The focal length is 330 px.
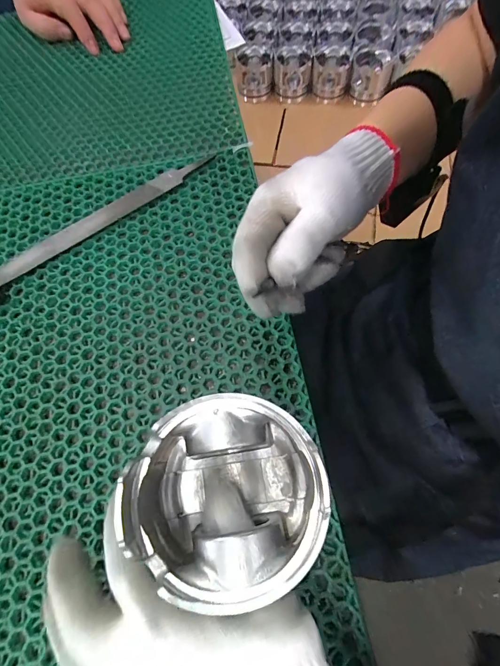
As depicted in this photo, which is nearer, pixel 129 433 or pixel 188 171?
pixel 129 433

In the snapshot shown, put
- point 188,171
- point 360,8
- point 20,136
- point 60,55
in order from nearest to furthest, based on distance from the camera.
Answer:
point 188,171 < point 20,136 < point 60,55 < point 360,8

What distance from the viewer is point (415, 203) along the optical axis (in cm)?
30.8

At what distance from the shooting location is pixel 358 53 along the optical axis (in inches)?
30.14

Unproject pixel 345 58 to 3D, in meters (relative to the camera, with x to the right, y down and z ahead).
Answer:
(0.225, -0.651, 0.780)

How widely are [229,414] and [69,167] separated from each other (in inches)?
13.13

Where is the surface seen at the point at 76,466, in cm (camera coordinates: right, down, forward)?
(-12.4, 9.6, 23.6)

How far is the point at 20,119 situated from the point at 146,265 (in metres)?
0.266

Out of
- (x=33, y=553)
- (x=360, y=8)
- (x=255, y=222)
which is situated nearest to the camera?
(x=255, y=222)

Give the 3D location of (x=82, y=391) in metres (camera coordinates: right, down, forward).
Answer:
(-0.130, 0.046, 0.255)

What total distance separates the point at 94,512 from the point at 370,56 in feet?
3.358

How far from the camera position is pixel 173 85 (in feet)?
1.300

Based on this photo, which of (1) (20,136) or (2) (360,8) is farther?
(2) (360,8)

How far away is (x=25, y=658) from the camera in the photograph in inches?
7.83

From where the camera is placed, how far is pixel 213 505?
0.607 ft

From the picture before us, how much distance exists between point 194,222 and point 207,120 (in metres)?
0.144

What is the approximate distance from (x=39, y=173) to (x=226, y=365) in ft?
0.967

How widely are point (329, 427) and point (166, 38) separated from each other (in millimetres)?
525

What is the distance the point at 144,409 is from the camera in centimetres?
25.0

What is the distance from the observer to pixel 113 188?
0.330 metres

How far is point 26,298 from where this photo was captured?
0.288 meters

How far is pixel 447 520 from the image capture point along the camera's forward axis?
1.020 ft

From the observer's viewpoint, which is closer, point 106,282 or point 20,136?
point 106,282
